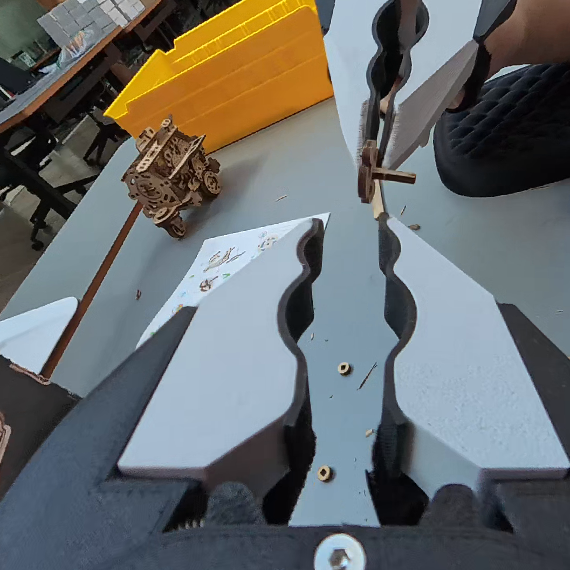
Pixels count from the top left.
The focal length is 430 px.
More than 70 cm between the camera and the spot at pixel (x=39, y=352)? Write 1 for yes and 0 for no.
0
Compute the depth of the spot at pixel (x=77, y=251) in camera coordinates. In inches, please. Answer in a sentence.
The camera is separated from the spot at pixel (x=77, y=251) by 23.8 in.
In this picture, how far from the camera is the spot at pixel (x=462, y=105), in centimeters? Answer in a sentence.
The camera sees the spot at pixel (x=462, y=105) at a depth of 20.1 cm.
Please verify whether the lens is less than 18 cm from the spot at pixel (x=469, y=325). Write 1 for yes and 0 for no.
1
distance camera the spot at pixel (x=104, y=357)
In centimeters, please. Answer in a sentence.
The distance from the camera to the spot at pixel (x=104, y=357) is 40.4 cm.
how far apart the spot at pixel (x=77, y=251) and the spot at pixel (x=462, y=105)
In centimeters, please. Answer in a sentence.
A straight line from the spot at pixel (x=77, y=251) to the spot at pixel (x=462, y=105) would be 53.1 cm long.
